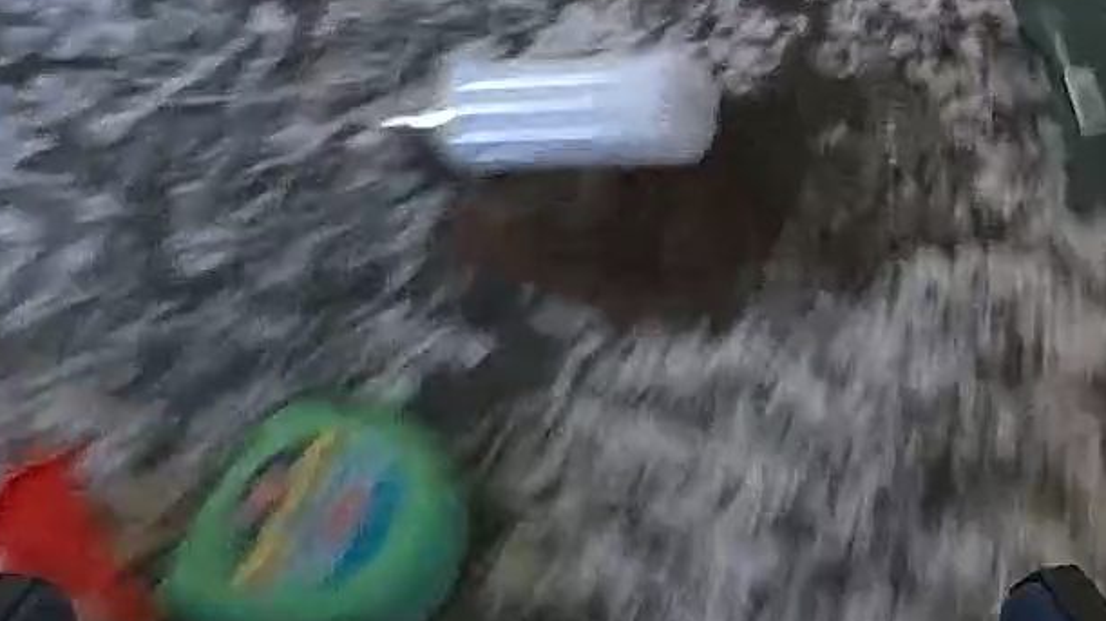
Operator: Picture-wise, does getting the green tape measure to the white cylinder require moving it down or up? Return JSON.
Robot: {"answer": "up"}
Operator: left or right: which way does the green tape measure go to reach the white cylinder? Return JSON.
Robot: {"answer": "right"}
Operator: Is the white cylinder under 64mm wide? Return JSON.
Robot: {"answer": true}
